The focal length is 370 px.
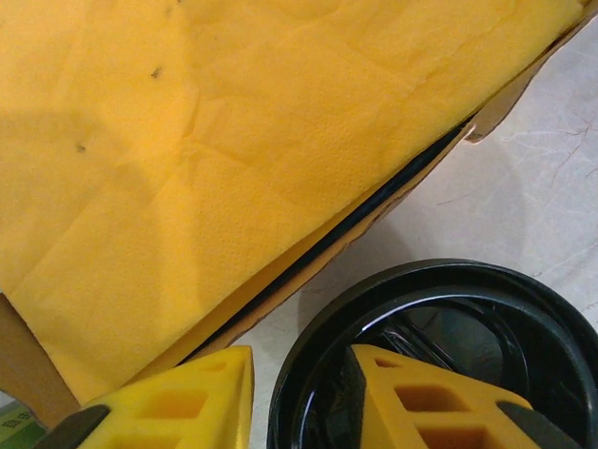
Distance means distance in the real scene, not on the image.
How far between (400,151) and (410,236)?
5.1cm

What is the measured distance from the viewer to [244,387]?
8.1 cm

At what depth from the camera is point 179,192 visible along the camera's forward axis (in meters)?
0.123

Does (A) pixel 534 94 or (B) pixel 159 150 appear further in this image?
(A) pixel 534 94

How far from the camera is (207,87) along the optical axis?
12.0cm

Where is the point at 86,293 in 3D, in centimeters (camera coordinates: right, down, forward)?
(-7.3, 2.4, 12.6)

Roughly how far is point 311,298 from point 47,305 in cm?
9.8

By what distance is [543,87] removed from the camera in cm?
14.8

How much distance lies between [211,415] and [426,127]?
3.71 inches

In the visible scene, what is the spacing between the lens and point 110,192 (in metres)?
0.126

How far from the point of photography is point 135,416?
61 millimetres

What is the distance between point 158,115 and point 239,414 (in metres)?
0.095

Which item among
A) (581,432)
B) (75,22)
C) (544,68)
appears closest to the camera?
(581,432)

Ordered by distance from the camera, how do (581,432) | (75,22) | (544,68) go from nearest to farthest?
(581,432)
(75,22)
(544,68)

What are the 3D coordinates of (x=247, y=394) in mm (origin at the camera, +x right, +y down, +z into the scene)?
(-12, 39, 86)

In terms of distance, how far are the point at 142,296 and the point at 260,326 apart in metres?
0.055

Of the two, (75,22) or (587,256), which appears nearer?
(75,22)

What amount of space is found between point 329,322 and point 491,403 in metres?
0.044

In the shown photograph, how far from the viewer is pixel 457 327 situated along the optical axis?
0.348 feet

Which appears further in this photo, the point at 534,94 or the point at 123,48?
the point at 534,94

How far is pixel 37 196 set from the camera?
5.05 inches

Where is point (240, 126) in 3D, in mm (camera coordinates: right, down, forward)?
(-19, -31, 120)

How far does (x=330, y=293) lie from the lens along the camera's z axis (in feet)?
0.516
